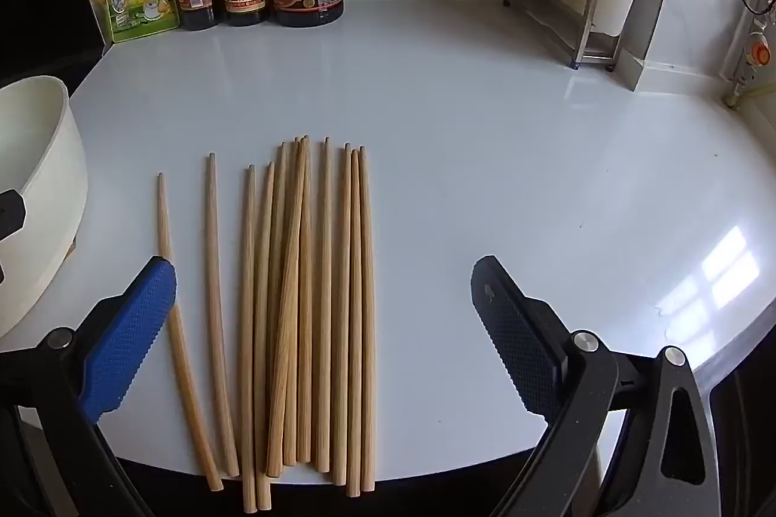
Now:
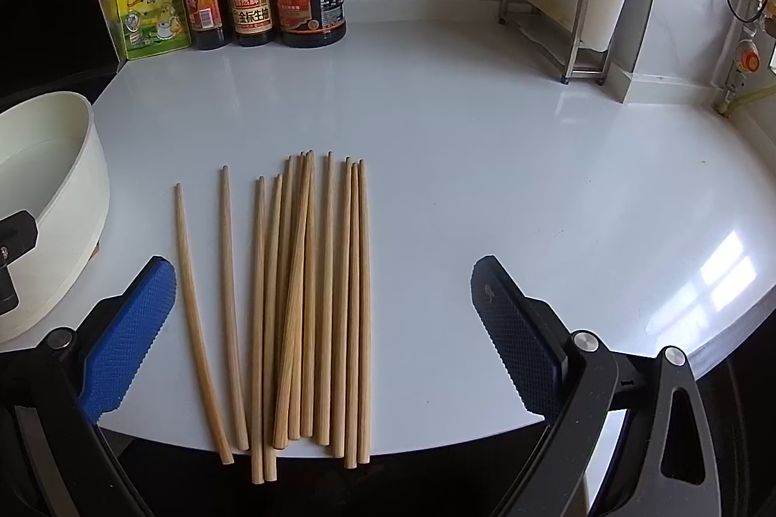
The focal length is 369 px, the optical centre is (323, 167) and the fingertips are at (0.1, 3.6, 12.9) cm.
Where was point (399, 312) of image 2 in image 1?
[404, 319]
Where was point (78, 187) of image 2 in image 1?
[51, 177]
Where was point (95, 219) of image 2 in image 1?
[71, 213]
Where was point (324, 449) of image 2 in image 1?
[324, 476]
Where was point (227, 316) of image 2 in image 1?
[213, 323]
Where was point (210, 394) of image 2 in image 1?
[194, 412]
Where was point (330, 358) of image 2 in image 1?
[329, 372]
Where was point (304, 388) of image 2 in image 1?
[300, 407]
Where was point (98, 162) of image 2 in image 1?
[75, 150]
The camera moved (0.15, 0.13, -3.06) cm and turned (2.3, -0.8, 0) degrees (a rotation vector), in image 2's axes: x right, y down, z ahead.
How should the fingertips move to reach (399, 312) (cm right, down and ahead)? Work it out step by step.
In image 1: (404, 319)
Lens distortion: small
Without the rotation = (404, 319) rotated by (-2.3, 0.8, 0) degrees = (411, 337)
Shift in y = 337 − 312 = 25 px
Pixels from centre = 337 − 167 = 170 px
Depth = (focal length × move down − pixels from centre × move ahead) / shift = (369 × 0.13 − 170 × (-3.06)) / 25 = (47.97 − (-520.2)) / 25 = 568.17 / 25 = 22.7 cm
Right of the camera ≈ 5.0 cm
Down from the camera ≈ 9.6 cm
From the fingertips = (right, down, depth) − fingertips = (5.0, 9.6, 22.7) − (0.1, 3.6, 12.9) = (4.9, 6.0, 9.8) cm
Would the fingertips close on that exact spot? no
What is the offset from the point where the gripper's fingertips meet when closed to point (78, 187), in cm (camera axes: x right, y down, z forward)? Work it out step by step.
In image 1: (51, 177)
Lens distortion: too large to triangulate
Depth by eye ≈ 22.7 cm
Right of the camera ≈ -18.1 cm
Down from the camera ≈ 1.4 cm
From the fingertips = (right, down, depth) − fingertips = (-18.1, 1.4, 22.7) − (0.1, 3.6, 12.9) = (-18.2, -2.2, 9.8) cm
Would the fingertips close on that exact spot? no
